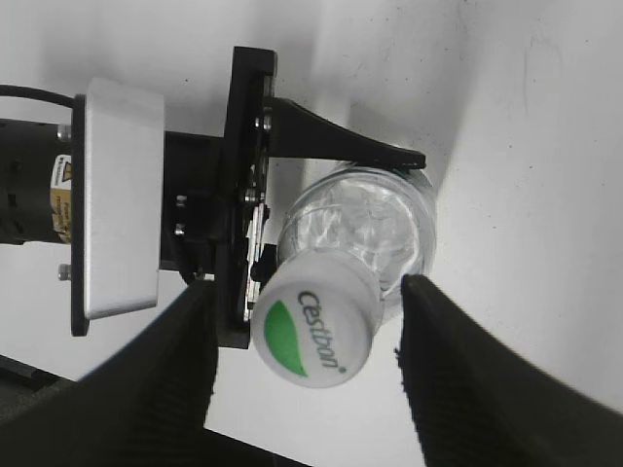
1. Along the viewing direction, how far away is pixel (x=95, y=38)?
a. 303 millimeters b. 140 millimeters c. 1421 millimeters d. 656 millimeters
a
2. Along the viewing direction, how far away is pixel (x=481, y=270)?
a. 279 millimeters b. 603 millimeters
a
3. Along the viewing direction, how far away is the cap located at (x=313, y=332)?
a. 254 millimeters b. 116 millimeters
b
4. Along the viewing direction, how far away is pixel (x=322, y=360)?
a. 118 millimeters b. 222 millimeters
a
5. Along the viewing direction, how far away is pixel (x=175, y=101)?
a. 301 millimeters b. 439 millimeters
a
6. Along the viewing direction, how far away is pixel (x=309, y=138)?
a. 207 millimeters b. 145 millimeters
a
